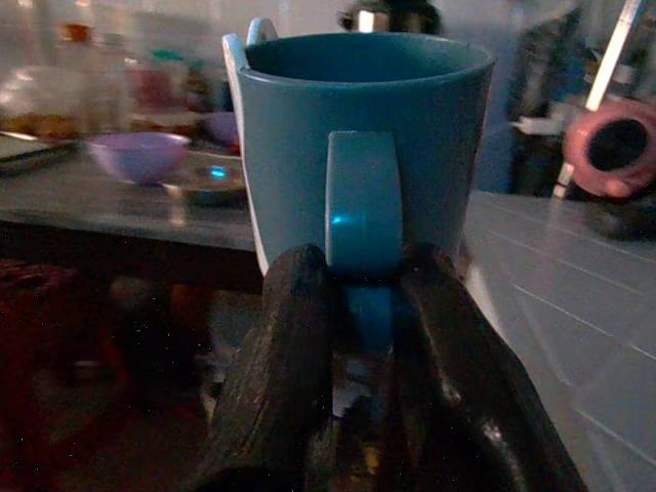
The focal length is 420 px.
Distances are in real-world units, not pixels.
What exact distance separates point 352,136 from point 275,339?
4.9 cm

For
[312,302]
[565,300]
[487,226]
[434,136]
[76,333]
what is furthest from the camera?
[76,333]

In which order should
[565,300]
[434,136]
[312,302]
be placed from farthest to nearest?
[565,300] → [434,136] → [312,302]

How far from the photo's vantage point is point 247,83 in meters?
0.104

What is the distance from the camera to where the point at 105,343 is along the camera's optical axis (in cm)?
94.3

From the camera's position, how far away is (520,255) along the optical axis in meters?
0.509

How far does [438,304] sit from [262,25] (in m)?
0.154

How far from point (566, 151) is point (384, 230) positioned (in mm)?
696

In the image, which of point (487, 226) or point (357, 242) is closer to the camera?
point (357, 242)

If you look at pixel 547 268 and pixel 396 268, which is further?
pixel 547 268

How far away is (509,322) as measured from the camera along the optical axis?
37.4 centimetres

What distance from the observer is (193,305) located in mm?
782

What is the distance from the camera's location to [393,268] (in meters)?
0.082

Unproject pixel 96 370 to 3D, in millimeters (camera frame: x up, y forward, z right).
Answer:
(-293, 938, -521)

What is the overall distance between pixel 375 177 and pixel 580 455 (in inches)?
9.74

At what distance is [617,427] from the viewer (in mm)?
255

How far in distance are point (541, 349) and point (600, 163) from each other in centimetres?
43.3

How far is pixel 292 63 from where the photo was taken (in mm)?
162

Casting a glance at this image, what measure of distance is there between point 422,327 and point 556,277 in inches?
17.57

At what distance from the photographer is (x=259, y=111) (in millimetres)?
103

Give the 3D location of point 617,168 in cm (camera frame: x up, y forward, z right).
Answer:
(10.8, 62.0, 43.4)

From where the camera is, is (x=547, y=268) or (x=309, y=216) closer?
(x=309, y=216)

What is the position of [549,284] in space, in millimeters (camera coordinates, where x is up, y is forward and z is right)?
(-46, 434, 233)
